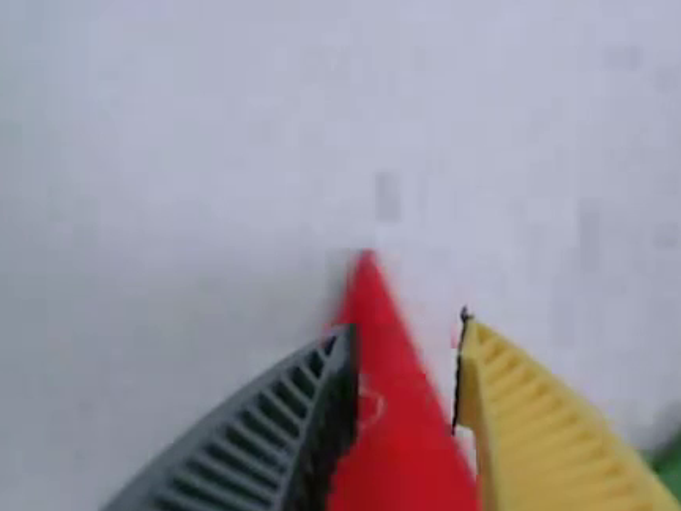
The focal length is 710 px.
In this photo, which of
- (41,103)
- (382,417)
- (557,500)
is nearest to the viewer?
(557,500)

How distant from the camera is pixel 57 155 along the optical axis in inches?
6.98

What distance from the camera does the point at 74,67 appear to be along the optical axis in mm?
179

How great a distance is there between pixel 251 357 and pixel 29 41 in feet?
0.314

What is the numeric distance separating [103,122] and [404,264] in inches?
3.17

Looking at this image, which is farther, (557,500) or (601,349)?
(601,349)

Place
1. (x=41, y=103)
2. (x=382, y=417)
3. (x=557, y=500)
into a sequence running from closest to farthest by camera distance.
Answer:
(x=557, y=500), (x=382, y=417), (x=41, y=103)

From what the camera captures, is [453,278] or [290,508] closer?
[290,508]

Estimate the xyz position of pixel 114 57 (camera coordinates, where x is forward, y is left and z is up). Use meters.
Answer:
(0.178, 0.055, 0.049)

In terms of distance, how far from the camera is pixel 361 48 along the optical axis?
0.561 ft

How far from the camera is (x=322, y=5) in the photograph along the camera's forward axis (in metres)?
0.173

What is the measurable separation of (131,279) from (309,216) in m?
0.044

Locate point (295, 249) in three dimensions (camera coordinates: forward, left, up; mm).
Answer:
(168, 10, 1)

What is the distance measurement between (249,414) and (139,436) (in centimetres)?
7.5

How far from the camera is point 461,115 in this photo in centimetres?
16.6

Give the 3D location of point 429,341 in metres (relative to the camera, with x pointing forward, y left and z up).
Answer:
(0.162, -0.020, -0.020)

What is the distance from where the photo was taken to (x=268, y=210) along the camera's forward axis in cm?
17.0

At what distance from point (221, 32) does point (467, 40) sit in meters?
0.060

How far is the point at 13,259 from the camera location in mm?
176

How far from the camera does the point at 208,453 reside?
3.80 inches

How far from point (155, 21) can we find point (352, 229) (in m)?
0.071

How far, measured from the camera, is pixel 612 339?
0.157 meters

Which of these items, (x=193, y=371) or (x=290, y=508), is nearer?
(x=290, y=508)
